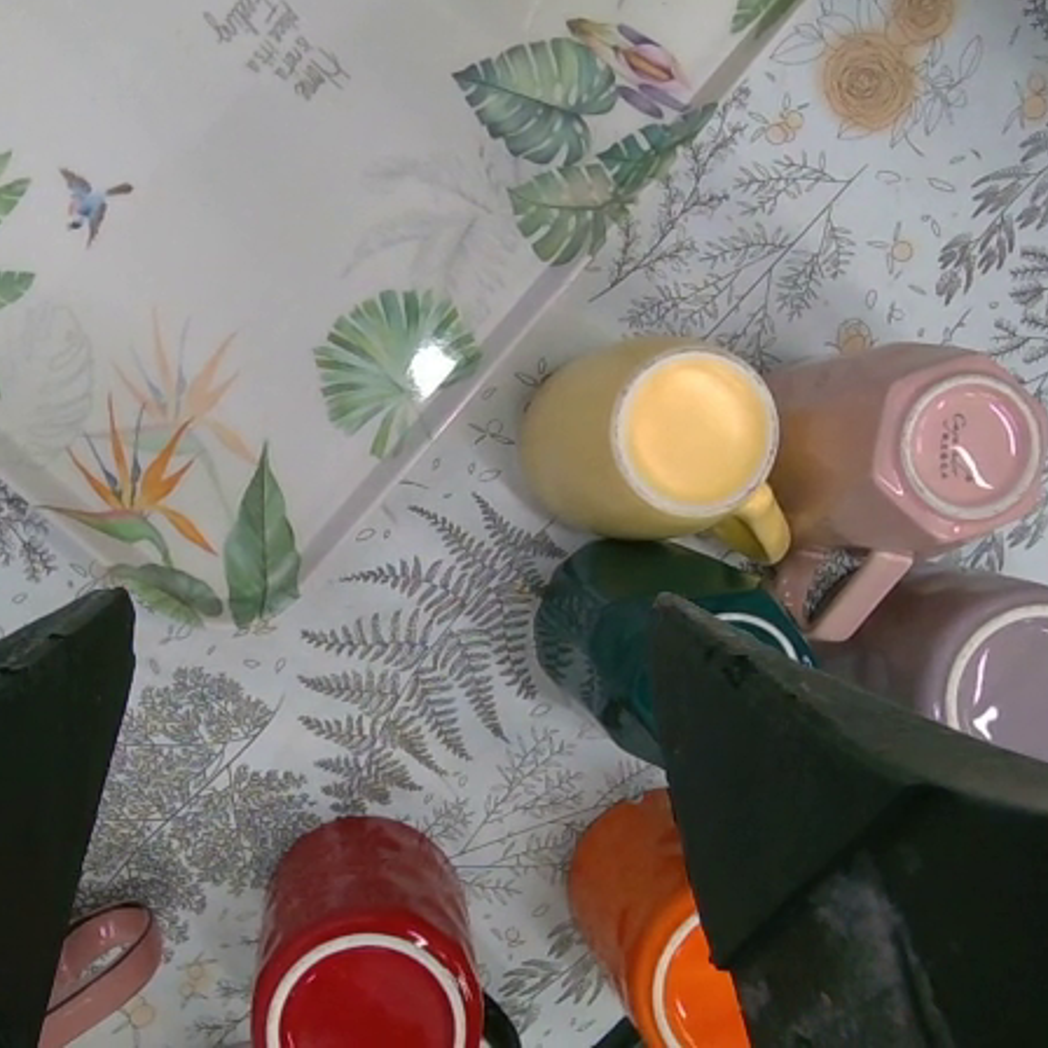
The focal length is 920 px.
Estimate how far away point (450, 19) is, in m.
0.388
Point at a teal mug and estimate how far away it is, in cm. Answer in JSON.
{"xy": [607, 585], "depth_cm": 33.9}
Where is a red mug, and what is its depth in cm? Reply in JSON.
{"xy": [368, 943], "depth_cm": 31.3}
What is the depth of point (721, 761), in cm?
11.3
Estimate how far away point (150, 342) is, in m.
0.387
